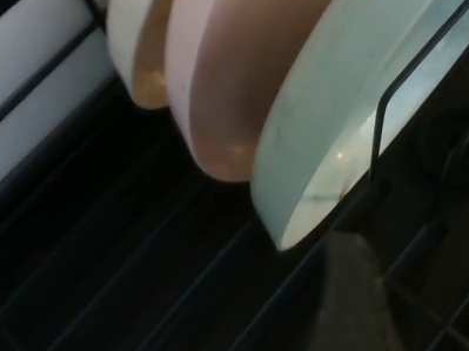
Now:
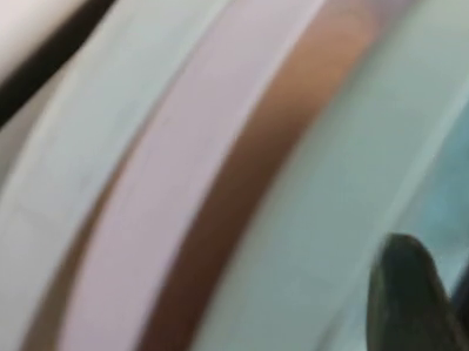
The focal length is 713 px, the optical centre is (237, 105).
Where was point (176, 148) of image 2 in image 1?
out of view
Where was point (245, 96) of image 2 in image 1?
out of view
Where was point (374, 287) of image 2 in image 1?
on the gripper
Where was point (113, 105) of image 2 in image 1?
out of view
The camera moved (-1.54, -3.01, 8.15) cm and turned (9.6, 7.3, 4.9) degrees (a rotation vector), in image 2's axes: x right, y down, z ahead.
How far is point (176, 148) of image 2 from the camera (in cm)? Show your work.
Match in image 1: out of view, so can't triangulate
Depth by eye ≈ 12.4 cm
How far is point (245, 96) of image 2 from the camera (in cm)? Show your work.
Match in image 1: out of view, so can't triangulate
Depth by eye ≈ 12.1 cm
